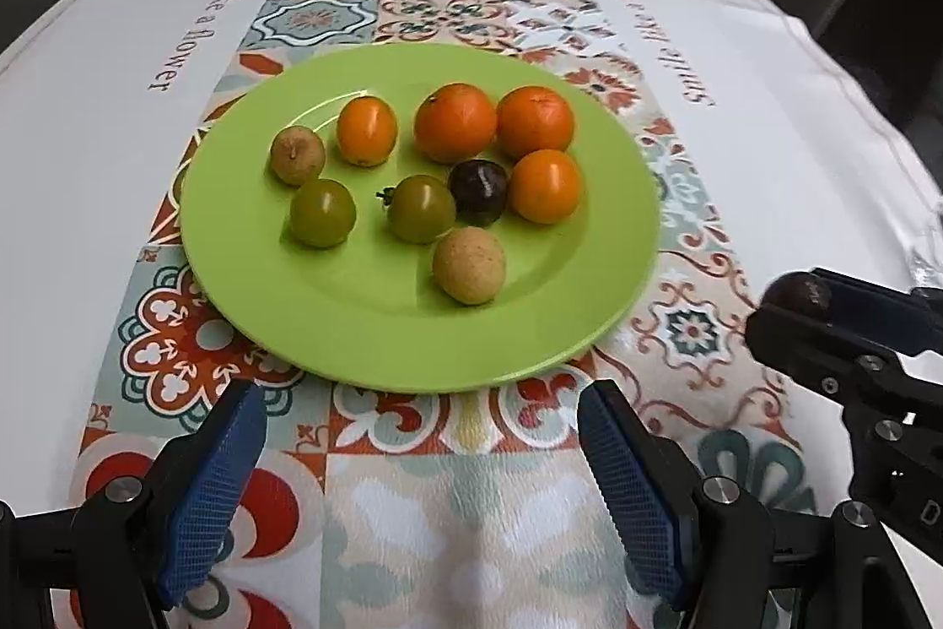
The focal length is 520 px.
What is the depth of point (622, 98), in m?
0.31
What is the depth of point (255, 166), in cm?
23.4
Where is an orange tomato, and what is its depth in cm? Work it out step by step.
Pixel: (546, 178)
Edges: (511, 174), (581, 198)
Size in the image = sqrt((581 - 511)^2 + (198 - 174)^2) = 74 px
Actual size ≈ 3.2 cm
Distance from the camera = focal length * actual size / size in the image = 520 * 3.2 / 74 = 22.5 cm
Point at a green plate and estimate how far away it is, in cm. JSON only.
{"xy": [359, 311], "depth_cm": 19.0}
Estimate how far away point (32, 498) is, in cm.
14.0
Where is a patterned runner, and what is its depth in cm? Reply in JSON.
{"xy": [416, 598], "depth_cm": 13.5}
